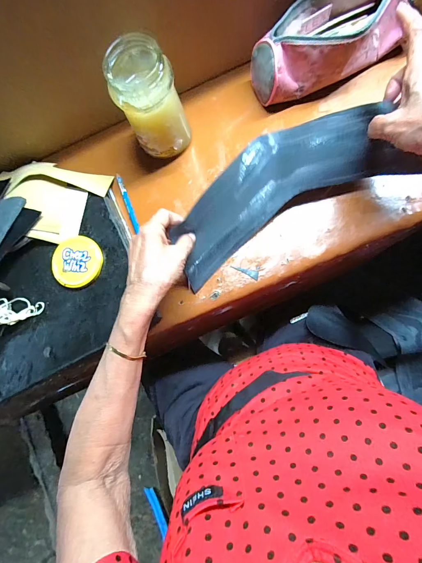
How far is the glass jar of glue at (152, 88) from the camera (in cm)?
36.6
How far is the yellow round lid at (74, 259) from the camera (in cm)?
38.5
